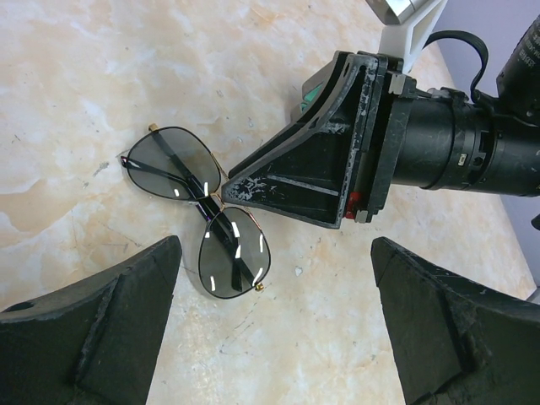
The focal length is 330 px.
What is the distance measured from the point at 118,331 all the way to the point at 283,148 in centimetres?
13.2

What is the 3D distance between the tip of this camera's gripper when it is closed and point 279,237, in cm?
14.4

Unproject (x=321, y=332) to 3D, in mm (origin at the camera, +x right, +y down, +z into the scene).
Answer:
(42, 113, 288)

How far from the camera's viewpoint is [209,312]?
0.764 feet

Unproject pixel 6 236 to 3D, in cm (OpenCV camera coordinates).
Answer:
(-14.6, 1.8, 17.8)

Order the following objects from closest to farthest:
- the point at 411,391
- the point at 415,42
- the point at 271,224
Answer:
the point at 411,391 < the point at 415,42 < the point at 271,224

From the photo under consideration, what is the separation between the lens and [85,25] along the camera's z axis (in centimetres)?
24.4

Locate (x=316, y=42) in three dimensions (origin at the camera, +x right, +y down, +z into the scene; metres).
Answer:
(0.056, -0.211, 0.431)

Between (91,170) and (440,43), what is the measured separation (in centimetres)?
82.9

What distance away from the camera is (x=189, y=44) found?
0.979 ft

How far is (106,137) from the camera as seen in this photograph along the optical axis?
22.8cm

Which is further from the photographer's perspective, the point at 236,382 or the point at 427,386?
the point at 236,382

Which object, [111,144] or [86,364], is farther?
[111,144]

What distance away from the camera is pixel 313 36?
1.410ft

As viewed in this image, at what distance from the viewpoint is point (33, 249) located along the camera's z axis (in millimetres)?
183

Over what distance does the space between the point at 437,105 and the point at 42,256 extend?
24.2cm

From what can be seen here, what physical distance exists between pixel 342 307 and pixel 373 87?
0.701 feet

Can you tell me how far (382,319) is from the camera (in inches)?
13.39

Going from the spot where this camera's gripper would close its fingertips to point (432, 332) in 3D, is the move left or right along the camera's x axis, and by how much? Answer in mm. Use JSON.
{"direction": "right", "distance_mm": 43}

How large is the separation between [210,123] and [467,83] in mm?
697

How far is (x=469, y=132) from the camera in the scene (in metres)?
0.184

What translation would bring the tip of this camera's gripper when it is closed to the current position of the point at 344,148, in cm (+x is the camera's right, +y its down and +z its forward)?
(3.9, -5.0, 3.7)

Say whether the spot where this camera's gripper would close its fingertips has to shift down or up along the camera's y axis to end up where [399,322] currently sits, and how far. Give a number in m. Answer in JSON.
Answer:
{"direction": "down", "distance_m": 0.023}

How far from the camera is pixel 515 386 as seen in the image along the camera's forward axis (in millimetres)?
63

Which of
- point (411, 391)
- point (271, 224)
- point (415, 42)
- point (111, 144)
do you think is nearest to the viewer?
point (411, 391)

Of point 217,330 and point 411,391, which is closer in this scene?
point 411,391

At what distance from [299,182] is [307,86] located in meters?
0.173
